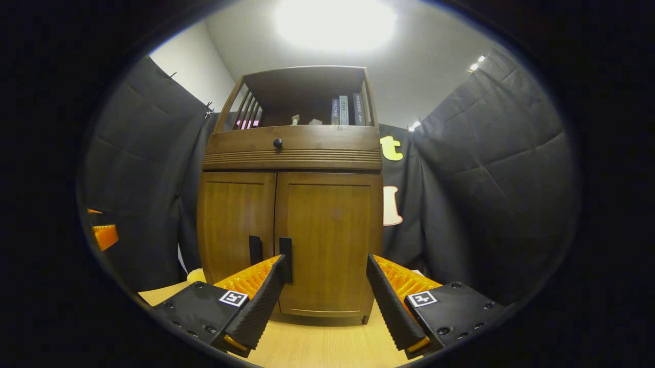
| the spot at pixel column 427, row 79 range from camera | 1236 millimetres |
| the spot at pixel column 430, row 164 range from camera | 1076 millimetres |
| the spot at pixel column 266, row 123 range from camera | 843 millimetres |
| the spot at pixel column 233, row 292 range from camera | 65 millimetres |
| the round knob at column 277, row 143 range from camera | 420 millimetres |
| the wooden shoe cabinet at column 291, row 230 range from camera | 393 millimetres |
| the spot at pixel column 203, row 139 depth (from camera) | 1035 millimetres |
